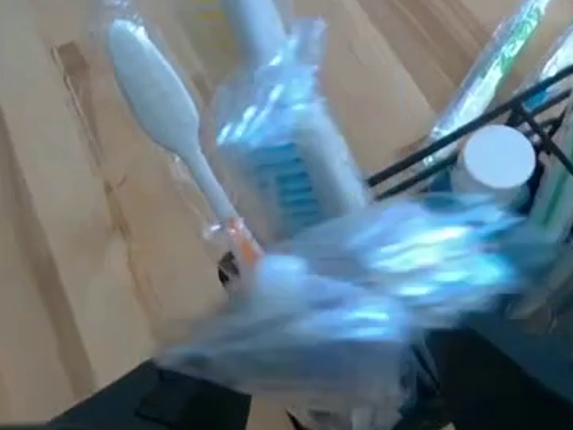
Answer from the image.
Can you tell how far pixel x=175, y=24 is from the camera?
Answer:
0.317 m
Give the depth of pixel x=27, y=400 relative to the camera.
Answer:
0.249 m
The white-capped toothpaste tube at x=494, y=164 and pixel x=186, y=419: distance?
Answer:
0.127 m
